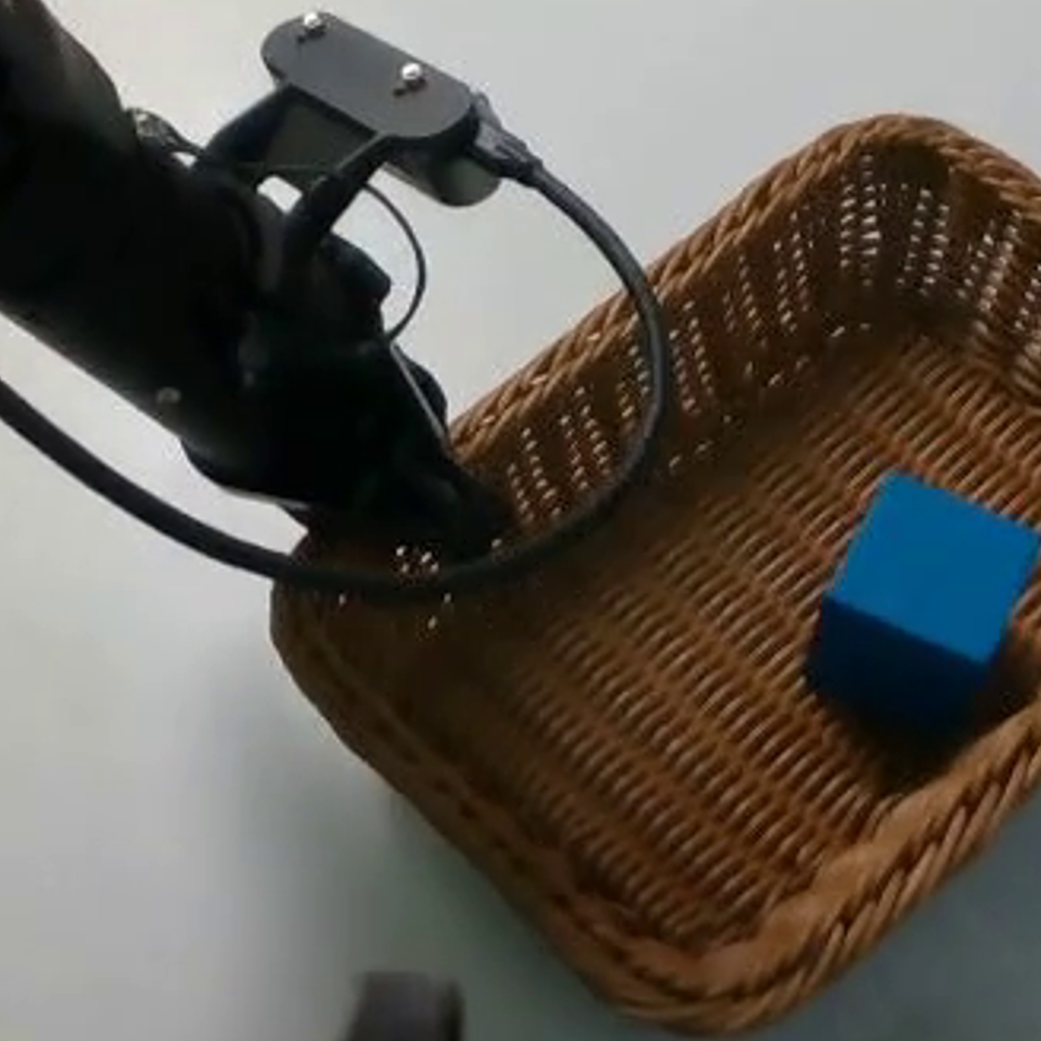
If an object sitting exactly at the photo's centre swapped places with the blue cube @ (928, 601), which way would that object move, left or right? right
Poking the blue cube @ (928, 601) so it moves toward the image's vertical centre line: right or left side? right
